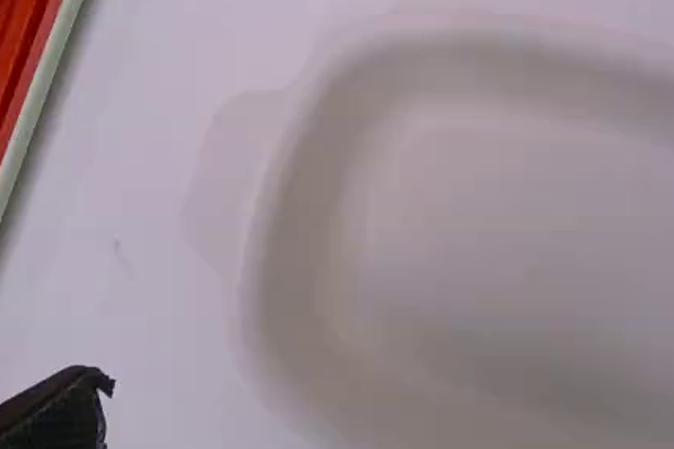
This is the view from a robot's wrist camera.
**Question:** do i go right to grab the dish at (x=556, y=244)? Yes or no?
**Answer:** yes

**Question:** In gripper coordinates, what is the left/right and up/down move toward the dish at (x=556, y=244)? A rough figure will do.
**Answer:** 5 cm to the right, 5 cm down

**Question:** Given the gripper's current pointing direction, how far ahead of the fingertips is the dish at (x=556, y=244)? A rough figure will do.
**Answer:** 12 cm

